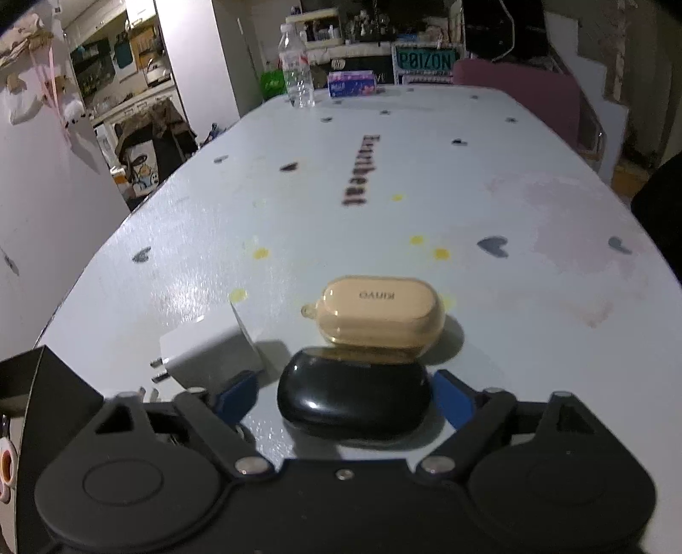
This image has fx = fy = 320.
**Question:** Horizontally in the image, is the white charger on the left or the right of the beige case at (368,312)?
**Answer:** left

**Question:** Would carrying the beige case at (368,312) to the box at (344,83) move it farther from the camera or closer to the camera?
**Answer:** farther

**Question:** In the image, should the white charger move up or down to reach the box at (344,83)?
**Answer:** up

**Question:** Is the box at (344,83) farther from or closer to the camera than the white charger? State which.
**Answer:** farther

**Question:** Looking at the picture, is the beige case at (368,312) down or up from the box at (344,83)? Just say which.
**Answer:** down

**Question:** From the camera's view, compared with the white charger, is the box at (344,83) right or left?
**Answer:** right

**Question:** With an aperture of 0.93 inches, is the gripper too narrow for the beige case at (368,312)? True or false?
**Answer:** true

